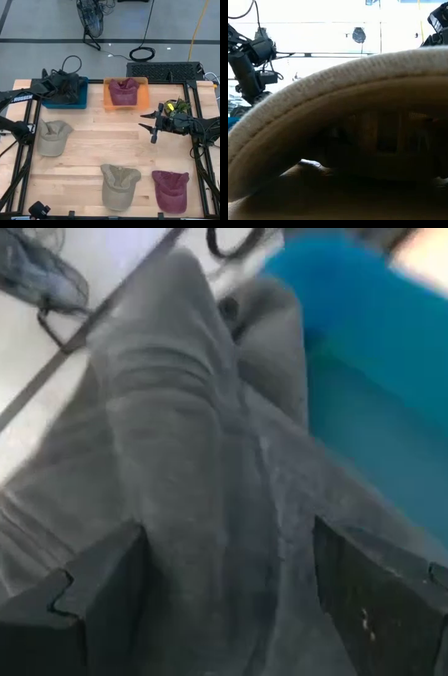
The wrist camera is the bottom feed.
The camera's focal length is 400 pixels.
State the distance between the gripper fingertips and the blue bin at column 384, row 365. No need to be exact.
0.12 m
